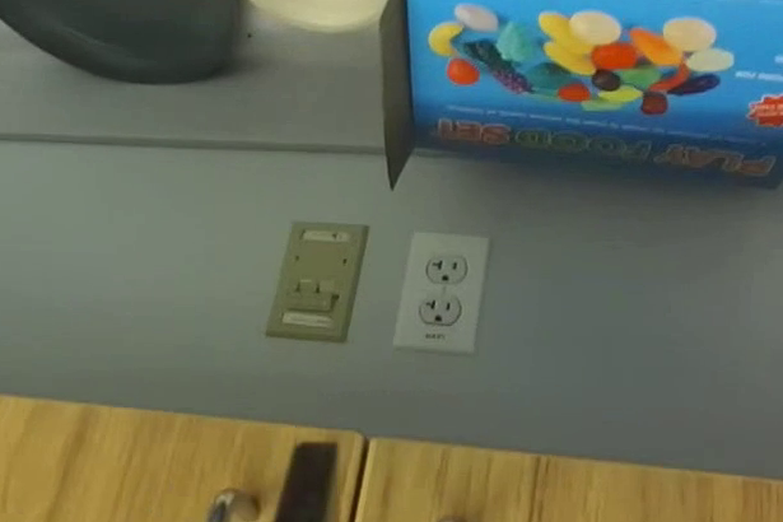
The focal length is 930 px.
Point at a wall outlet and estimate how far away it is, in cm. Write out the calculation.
Position in the image: (441, 297)
Opposite edges: (402, 287), (480, 297)
Apparent size = √((480 − 402)² + (297 − 287)²) = 79 px
Physical size ≈ 6.7 cm
Depth = focal length × physical size ÷ apparent size = 930 × 6.7 ÷ 79 = 78.9 cm
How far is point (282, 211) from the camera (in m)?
0.843
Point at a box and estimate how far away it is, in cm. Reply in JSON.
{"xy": [649, 49], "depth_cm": 58.9}
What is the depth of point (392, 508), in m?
0.337
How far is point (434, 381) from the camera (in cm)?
75.2
